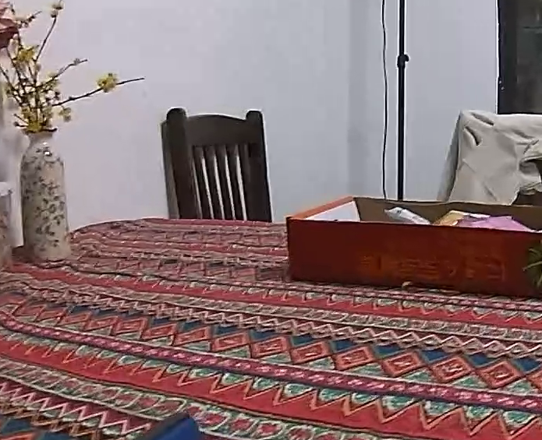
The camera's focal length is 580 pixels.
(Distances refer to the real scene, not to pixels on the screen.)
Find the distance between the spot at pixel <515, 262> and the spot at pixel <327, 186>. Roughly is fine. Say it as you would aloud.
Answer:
one thousand six hundred one millimetres
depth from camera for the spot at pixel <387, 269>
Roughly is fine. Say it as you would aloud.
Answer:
five hundred ninety-five millimetres
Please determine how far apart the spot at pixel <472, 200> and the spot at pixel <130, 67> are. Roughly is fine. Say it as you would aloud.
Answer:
nine hundred twenty-six millimetres
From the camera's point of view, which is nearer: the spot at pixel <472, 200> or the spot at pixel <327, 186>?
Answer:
the spot at pixel <472, 200>
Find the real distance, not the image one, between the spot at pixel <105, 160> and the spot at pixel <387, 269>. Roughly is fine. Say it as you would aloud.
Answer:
seven hundred one millimetres
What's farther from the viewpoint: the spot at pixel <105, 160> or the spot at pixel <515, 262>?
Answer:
the spot at pixel <105, 160>
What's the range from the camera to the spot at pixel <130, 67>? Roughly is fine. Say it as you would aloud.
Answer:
one thousand one hundred fifty-one millimetres
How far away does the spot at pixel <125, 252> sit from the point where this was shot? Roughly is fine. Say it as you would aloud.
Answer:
eight hundred forty-four millimetres
